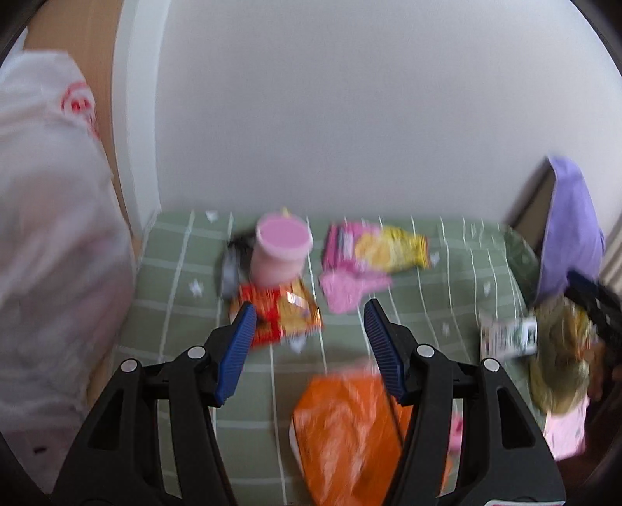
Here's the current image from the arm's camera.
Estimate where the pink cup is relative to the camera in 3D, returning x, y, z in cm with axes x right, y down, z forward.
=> (-1.9, -0.4, 19.3)
